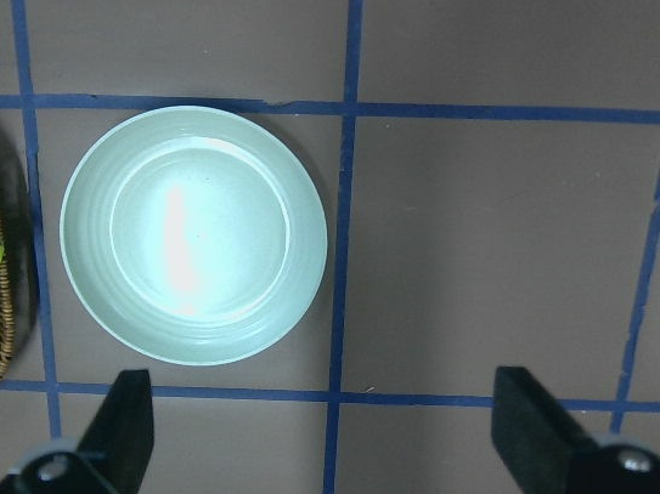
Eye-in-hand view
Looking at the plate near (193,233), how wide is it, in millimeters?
197

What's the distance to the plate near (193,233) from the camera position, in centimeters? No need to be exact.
44

